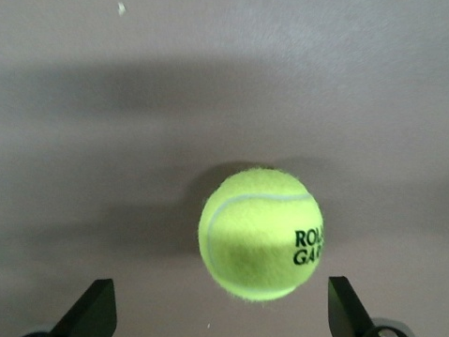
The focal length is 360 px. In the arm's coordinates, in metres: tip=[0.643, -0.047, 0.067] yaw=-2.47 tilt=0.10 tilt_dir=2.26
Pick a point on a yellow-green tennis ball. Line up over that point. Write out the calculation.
Yellow-green tennis ball: pixel (261, 222)
Where the gripper would land: (223, 272)
Offset right in the image ≈ 0.018 m
Offset up in the image ≈ 0.026 m
Image right, in the arm's axes = (cos(yaw), sin(yaw)) = (cos(-2.47), sin(-2.47)) = (-0.783, -0.622)
Image up, in the arm's axes = (-sin(yaw), cos(yaw)) = (0.622, -0.783)
Move = offset right × image right + offset up × image up = 0.018 × (-0.783, -0.622) + 0.026 × (0.622, -0.783) = (0.002, -0.032) m
Goal = tip + move = (0.643, -0.047) + (0.002, -0.032) = (0.645, -0.079) m
Distance to move = √(0.002² + (-0.032)²) = 0.032 m
Lined up already (within 0.02 m)? 0.032 ≥ 0.02, so no
